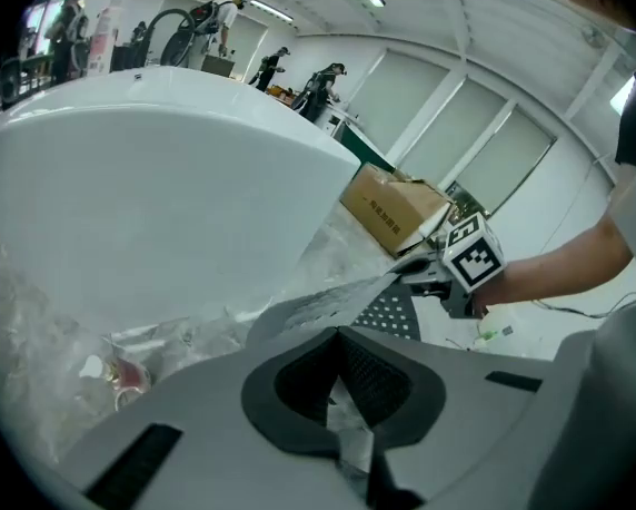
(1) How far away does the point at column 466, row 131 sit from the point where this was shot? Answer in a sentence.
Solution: Measured from the camera, the point at column 466, row 131 is 60.3 in away.
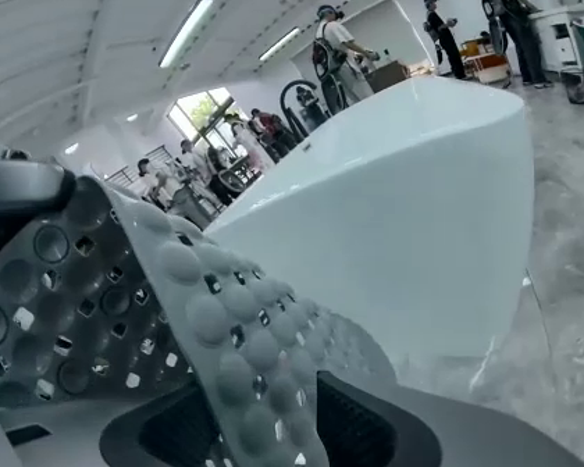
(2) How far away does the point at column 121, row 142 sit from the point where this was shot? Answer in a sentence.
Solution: Measured from the camera, the point at column 121, row 142 is 99.3 in away.
